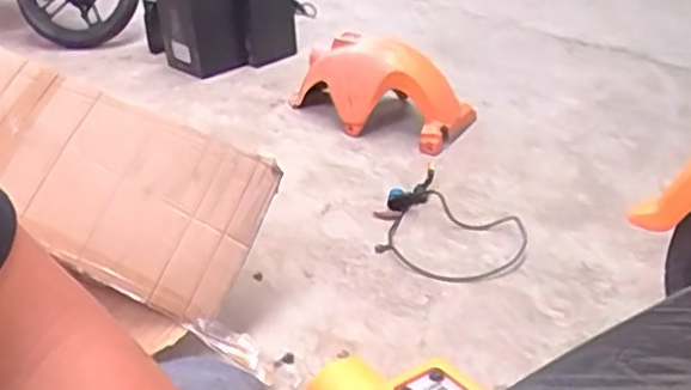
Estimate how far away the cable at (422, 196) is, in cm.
123.4
